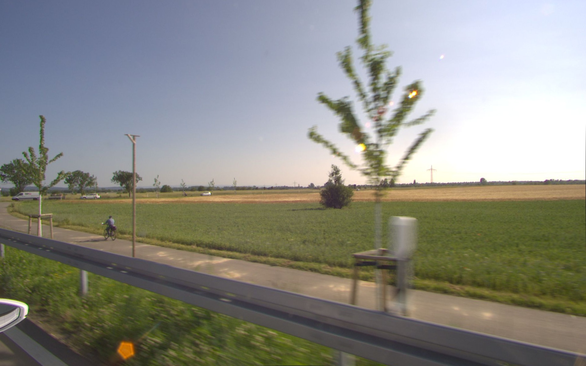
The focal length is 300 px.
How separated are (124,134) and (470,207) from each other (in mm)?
43879

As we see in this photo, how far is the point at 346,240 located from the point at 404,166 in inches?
520

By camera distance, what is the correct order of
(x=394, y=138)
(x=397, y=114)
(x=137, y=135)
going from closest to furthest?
(x=397, y=114)
(x=394, y=138)
(x=137, y=135)

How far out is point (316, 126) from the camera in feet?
15.6

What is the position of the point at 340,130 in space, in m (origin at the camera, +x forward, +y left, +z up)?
(4.57, -0.71, 0.85)

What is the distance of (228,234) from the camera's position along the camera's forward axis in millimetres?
21224

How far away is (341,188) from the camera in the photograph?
43.8 meters

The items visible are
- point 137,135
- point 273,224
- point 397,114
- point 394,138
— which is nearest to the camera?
point 397,114

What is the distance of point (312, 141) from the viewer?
5093 millimetres

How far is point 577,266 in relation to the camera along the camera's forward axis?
11271mm

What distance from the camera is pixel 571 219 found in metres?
26.7

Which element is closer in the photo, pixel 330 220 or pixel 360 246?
pixel 360 246

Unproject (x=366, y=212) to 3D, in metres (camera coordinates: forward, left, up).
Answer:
(34.33, -8.38, -2.64)

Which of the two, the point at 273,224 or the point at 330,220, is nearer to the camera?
the point at 273,224

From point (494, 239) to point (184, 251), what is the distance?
17.7 m

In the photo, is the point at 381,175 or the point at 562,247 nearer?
the point at 381,175

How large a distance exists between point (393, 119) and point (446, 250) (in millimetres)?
12110

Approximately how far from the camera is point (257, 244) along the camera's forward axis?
56.6 feet

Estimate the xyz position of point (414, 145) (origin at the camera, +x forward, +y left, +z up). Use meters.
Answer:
(4.61, -1.87, 0.65)

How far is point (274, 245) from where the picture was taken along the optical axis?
1703cm

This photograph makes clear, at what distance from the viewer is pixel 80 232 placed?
81.9 feet

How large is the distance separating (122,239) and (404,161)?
22.4m

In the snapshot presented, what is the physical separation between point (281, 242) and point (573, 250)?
13957mm
